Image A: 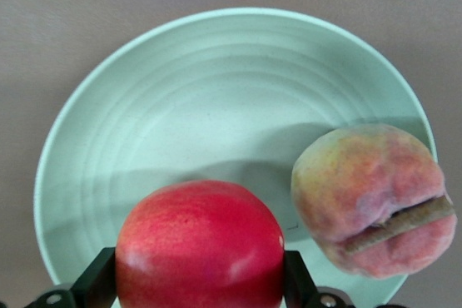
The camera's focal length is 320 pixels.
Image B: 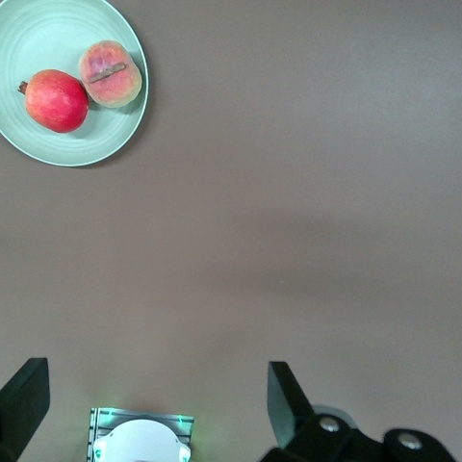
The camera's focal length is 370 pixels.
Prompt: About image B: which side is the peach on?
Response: left

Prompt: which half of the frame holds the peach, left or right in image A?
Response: right

